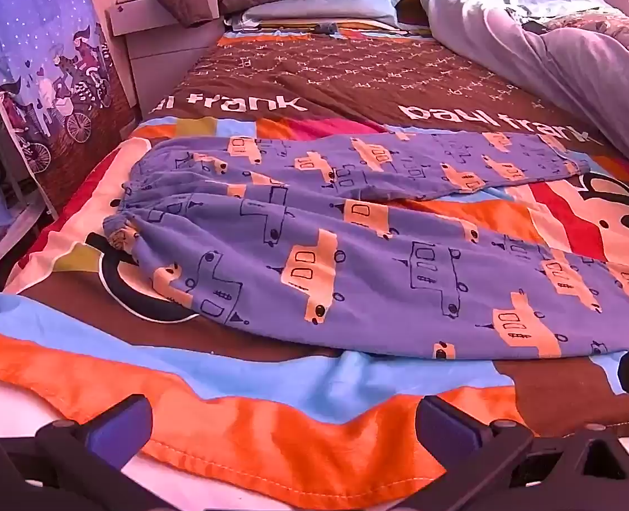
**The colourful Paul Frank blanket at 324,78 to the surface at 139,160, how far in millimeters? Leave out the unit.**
517

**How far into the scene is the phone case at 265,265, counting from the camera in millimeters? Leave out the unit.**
can't see any phone case

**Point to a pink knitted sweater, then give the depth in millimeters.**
not in frame

